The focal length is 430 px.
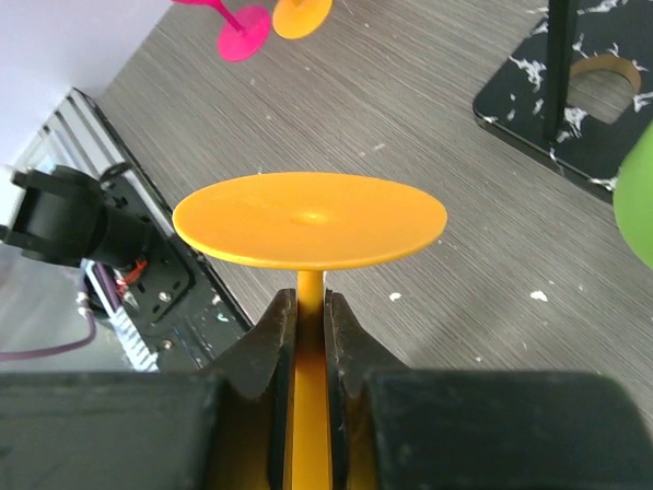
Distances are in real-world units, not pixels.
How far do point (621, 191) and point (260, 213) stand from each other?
154 millimetres

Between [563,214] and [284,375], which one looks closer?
[284,375]

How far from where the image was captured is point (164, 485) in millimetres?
29

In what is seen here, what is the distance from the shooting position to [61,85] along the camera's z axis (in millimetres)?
621

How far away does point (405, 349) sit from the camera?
13.44 inches

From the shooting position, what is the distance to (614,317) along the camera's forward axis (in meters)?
0.29

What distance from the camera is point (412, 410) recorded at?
33mm

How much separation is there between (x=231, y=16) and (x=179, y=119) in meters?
0.13

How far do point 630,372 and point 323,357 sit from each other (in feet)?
0.84

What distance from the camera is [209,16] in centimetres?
54.3

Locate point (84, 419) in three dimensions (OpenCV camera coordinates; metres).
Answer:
(-0.018, 0.013, 0.032)

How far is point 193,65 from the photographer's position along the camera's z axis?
0.53m

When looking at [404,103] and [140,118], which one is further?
[140,118]

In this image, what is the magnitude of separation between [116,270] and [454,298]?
14.78 inches

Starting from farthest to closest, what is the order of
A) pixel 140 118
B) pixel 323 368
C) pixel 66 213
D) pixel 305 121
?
pixel 140 118, pixel 305 121, pixel 66 213, pixel 323 368

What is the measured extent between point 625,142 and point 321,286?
0.28 metres

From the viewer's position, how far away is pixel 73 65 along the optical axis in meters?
0.61

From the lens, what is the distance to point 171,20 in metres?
0.58

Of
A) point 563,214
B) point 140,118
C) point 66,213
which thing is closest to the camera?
point 563,214

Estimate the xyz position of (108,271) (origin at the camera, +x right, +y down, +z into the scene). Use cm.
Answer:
(-26.6, 3.3, 51.7)

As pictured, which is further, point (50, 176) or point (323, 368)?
point (50, 176)

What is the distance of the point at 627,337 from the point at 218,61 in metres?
0.49

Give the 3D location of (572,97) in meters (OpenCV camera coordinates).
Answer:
(0.190, -0.113, 0.334)
